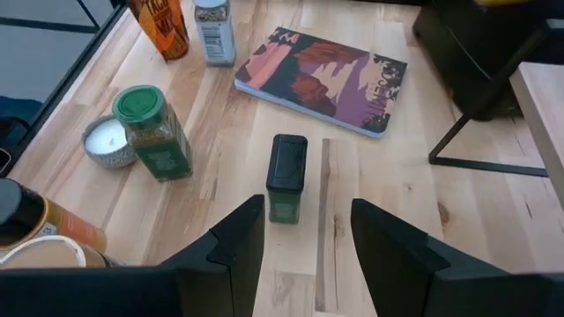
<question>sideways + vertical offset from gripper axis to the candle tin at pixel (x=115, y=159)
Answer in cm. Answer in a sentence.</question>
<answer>In gripper coordinates, pointing the fingers straight at the candle tin at pixel (x=115, y=159) calls for a shift of 20.1 cm left and 5.5 cm down.</answer>
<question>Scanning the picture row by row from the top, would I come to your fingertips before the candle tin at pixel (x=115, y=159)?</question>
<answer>No.</answer>
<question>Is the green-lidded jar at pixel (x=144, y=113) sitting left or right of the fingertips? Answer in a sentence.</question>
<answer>For alignment with the green-lidded jar at pixel (x=144, y=113), the direction of travel is left.</answer>
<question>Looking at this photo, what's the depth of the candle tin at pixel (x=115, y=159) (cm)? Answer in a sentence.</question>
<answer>The photo places the candle tin at pixel (x=115, y=159) at a depth of 31.7 cm.</answer>
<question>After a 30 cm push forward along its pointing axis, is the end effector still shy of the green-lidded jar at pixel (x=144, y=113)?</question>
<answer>no</answer>
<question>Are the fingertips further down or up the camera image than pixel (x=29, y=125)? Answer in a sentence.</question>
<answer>The fingertips are further down in the camera image.</answer>
